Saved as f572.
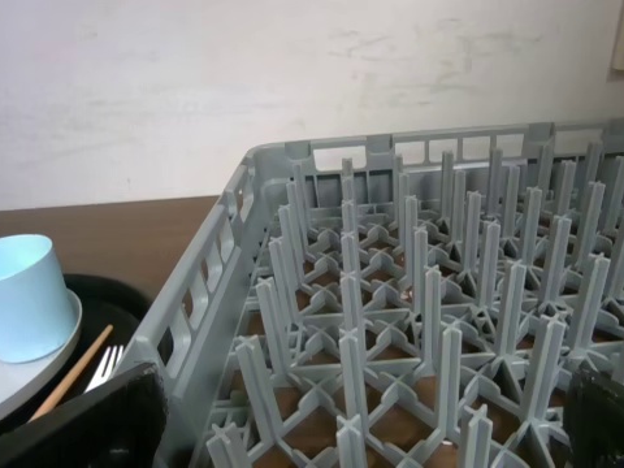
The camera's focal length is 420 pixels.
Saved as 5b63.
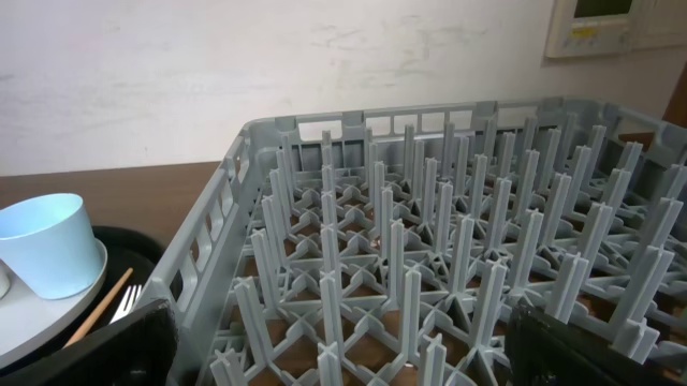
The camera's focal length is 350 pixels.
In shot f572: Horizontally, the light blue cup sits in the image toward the left.
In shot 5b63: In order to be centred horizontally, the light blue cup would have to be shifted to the right.
